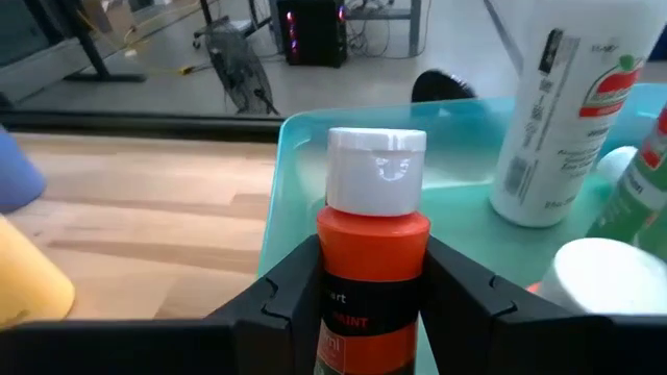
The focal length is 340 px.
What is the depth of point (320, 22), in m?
2.521
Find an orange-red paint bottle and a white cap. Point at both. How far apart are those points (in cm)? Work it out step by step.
Orange-red paint bottle: at (373, 227), depth ≈ 8.6 cm
White cap: at (373, 155), depth ≈ 8.6 cm
Gap across the image ≈ 1.8 cm
Depth gap = 8.6 − 8.6 = 0.0 cm
Distance = √(gap across the image² + depth gap²) = √(1.8² + 0.0²) = 1.8 cm
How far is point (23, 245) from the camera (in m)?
0.174
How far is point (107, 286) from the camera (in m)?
0.210
